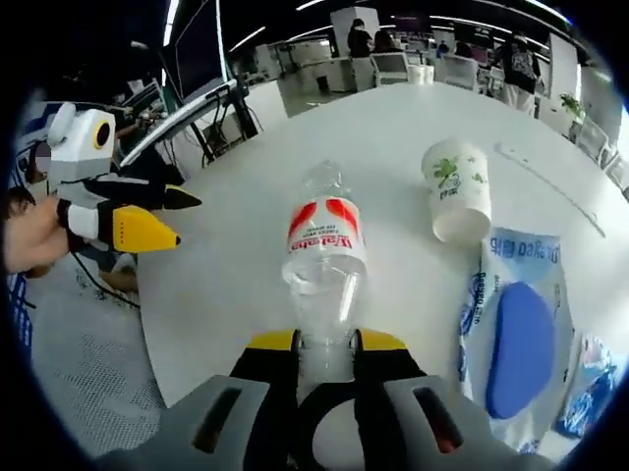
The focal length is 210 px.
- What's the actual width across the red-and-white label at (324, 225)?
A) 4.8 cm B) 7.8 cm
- A
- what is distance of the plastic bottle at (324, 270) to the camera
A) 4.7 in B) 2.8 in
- A
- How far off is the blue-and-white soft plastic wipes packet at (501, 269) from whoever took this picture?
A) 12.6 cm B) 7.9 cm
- A
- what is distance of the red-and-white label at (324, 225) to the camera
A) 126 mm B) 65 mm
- A
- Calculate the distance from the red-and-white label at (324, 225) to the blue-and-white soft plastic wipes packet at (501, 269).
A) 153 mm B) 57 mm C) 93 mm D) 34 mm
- A
